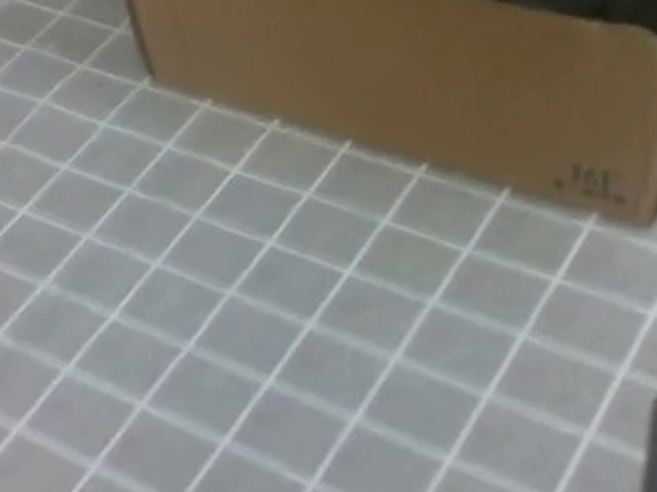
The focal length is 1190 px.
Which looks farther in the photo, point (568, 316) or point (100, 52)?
point (100, 52)

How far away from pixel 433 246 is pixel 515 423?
11.3cm

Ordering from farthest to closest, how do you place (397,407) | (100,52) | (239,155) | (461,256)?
(100,52)
(239,155)
(461,256)
(397,407)

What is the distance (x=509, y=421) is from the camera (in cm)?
54.3

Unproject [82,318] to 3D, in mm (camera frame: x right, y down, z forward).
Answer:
(-126, 37, 604)

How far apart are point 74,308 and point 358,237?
15.2cm

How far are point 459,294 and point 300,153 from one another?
0.134 metres

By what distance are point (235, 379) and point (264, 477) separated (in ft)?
0.185

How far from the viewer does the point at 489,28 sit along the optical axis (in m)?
0.560

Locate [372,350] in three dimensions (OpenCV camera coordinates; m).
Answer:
(0.021, 0.050, 0.576)

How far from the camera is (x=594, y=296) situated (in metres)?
0.585

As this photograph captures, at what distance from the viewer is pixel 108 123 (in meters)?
0.699

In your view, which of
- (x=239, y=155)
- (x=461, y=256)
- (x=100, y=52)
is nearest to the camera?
(x=461, y=256)

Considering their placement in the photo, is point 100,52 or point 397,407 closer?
point 397,407

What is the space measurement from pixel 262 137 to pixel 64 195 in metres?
0.117

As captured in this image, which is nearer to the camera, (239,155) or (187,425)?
(187,425)

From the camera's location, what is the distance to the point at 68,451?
0.551 meters

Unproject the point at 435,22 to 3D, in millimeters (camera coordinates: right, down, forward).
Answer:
(51, -106, 573)

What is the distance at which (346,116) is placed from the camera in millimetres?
662

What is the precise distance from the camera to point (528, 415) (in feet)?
1.786

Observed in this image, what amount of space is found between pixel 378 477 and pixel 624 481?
105mm

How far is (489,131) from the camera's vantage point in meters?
0.613

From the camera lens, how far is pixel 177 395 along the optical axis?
0.567 meters
